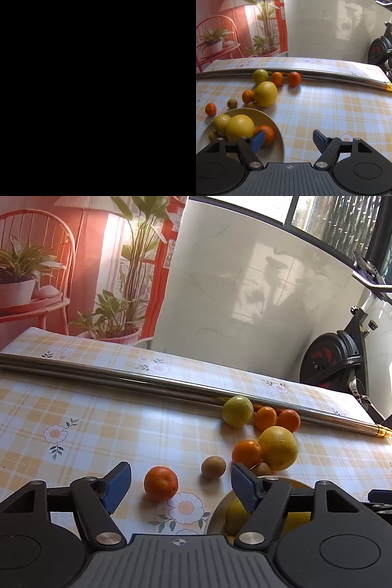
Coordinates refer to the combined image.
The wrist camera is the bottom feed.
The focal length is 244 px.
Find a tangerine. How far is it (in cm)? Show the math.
Pixel: (161, 483)
Edge pixels: (156, 466), (165, 501)
Size in the image = sqrt((165 - 156)**2 + (501 - 466)**2) = 36 px
Physical size ~ 3.7 cm
Depth = focal length * physical size / size in the image = 244 * 3.7 / 36 = 25.1 cm
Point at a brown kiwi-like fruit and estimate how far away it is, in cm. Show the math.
Pixel: (213, 467)
Edge pixels: (200, 467), (226, 467)
Size in the image = 226 - 200 = 26 px
Physical size ~ 3.0 cm
Depth = focal length * physical size / size in the image = 244 * 3.0 / 26 = 28.2 cm
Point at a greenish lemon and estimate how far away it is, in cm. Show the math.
Pixel: (237, 411)
Edge pixels: (223, 420), (251, 403)
Size in the image = sqrt((251 - 223)**2 + (420 - 403)**2) = 33 px
Physical size ~ 4.9 cm
Depth = focal length * physical size / size in the image = 244 * 4.9 / 33 = 36.2 cm
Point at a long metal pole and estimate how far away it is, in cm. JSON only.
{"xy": [120, 379], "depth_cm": 35.8}
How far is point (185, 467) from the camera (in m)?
0.287
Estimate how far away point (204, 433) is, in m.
0.341
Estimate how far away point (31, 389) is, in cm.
32.0
